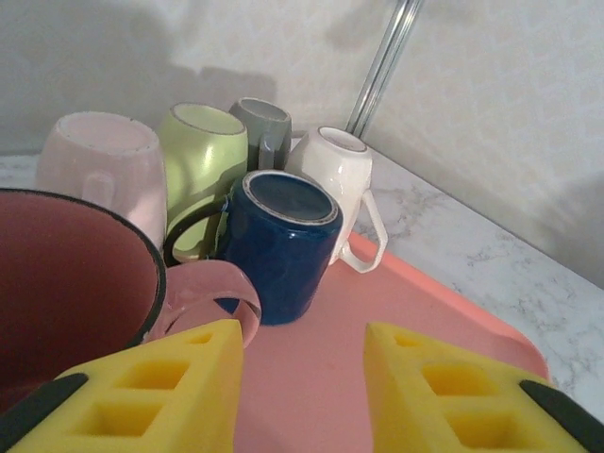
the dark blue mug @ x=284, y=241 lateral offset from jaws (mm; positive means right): -13
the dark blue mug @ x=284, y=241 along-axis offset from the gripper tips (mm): 128
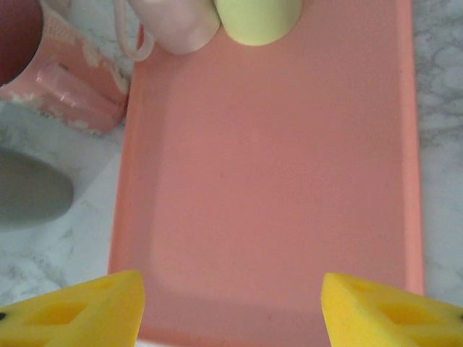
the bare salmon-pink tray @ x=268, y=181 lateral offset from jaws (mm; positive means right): +31
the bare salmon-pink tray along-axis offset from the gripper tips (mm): 164
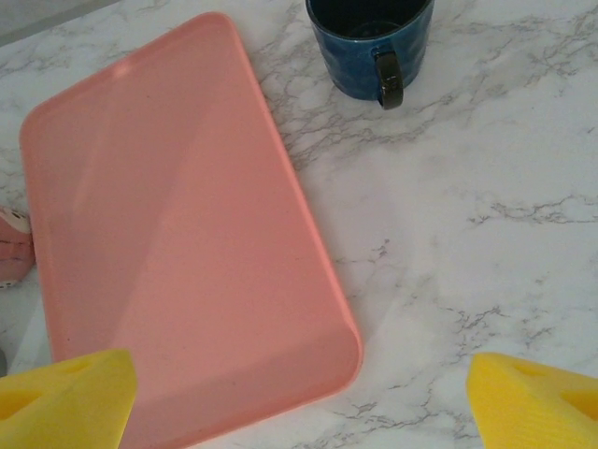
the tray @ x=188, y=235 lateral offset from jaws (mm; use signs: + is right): -104
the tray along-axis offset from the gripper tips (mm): 231
